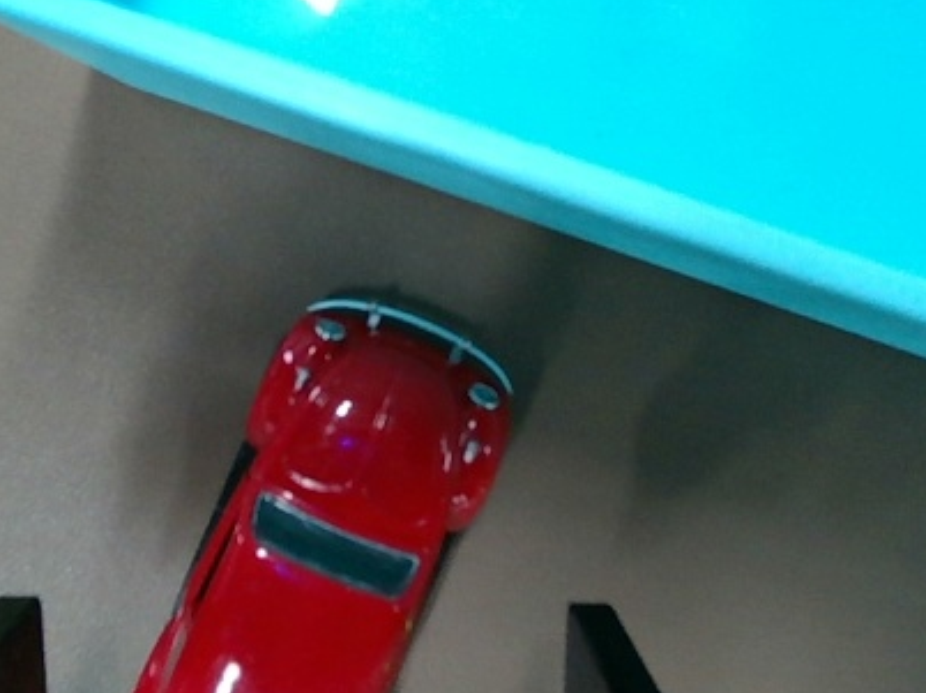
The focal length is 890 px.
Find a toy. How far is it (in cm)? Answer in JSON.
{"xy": [378, 422], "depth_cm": 16.2}
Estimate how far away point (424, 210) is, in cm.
18.3
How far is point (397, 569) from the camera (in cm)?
15.8
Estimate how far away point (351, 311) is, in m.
0.181
